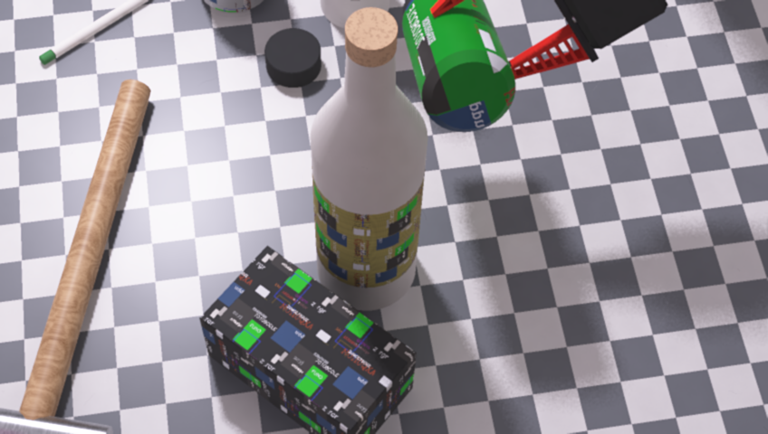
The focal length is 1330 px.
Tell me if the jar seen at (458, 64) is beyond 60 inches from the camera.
no
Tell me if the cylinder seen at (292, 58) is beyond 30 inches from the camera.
yes
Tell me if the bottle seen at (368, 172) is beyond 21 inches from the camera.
yes
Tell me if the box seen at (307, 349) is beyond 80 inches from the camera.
no
